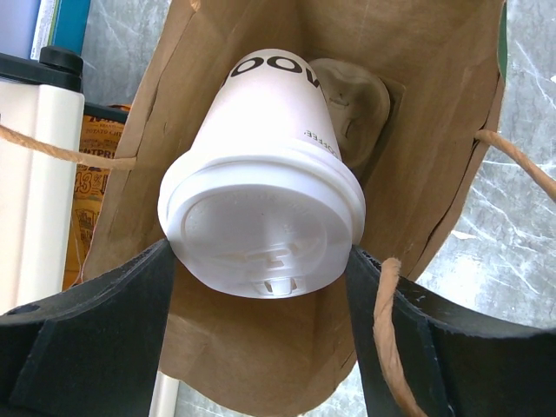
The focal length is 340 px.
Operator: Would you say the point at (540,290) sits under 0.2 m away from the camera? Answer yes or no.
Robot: No.
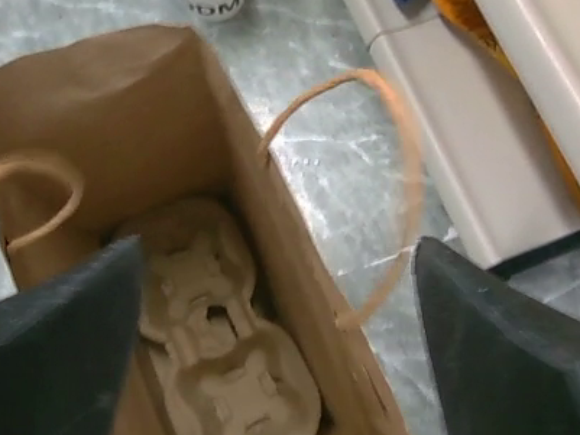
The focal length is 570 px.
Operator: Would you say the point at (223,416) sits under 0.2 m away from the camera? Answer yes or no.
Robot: No.
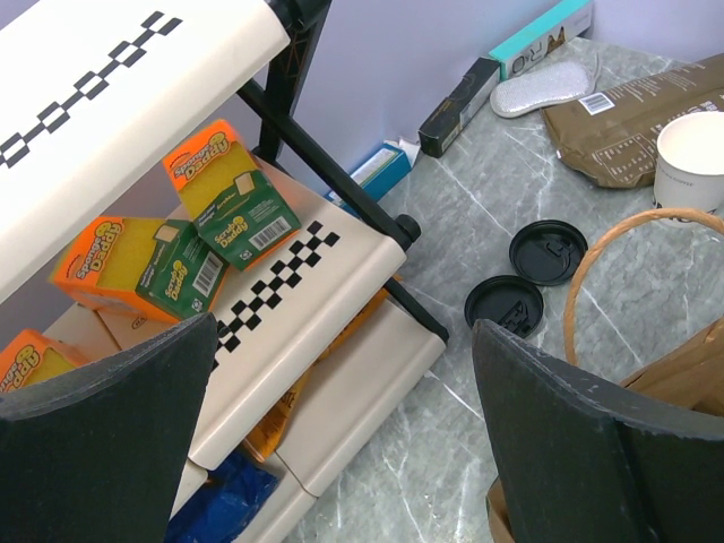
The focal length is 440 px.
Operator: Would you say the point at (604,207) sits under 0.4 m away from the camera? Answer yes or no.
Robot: No.
